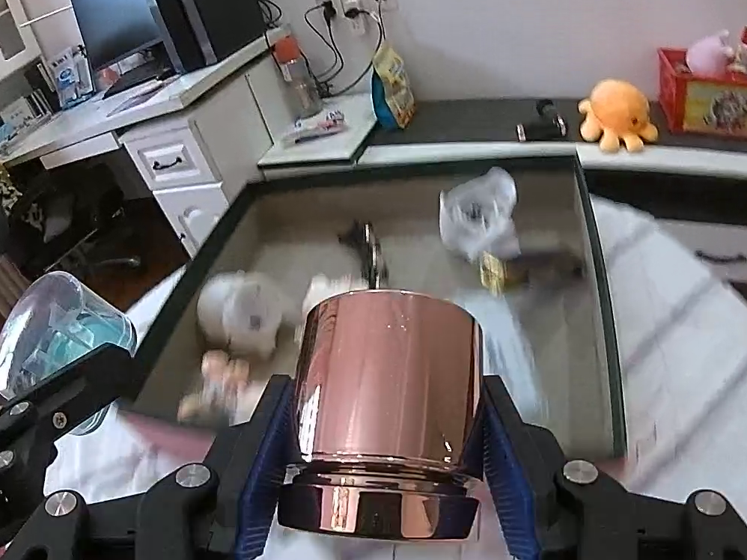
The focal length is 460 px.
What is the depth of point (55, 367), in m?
0.140
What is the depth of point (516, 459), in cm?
8.2
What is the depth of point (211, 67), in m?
1.087
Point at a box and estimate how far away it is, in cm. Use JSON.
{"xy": [733, 105], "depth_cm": 81.9}
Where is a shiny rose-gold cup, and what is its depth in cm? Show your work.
Pixel: (388, 379)
Endpoints: (293, 404), (473, 423)
Span in pixels = √((473 - 293)² + (423 - 404)²) = 181 px
Physical span ≈ 4.0 cm
Distance from the camera = focal length · physical span / span in pixels = 460 · 4.0 / 181 = 10.2 cm
